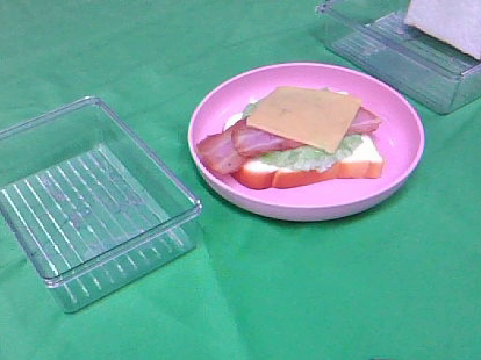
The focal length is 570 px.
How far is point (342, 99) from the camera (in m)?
0.545
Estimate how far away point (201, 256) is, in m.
0.472
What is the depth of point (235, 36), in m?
0.697
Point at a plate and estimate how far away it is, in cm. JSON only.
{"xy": [338, 198], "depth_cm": 50.0}
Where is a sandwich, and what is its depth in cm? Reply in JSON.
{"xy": [302, 136], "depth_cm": 50.7}
